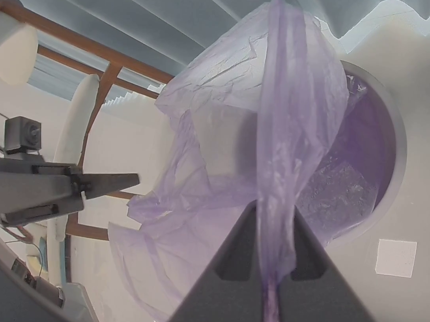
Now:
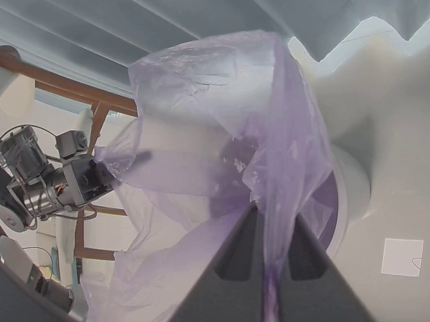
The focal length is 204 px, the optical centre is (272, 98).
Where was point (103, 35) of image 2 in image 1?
[116, 3]
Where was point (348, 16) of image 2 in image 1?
out of view
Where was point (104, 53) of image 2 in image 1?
[115, 22]
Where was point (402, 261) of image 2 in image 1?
[426, 237]
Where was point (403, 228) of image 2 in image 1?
[426, 201]
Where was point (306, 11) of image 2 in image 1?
out of view
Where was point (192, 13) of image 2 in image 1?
out of view
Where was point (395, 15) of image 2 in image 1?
out of view
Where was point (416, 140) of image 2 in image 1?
out of view
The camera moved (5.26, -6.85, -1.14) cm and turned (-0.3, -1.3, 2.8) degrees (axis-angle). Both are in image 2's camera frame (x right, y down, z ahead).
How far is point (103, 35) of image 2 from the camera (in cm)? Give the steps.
In image 1: (116, 3)
Lens distortion: too large to triangulate
Depth by eye ≈ 49.9 cm
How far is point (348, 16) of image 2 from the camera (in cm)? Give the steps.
In image 1: out of view, so can't triangulate
Depth by eye ≈ 41.0 cm
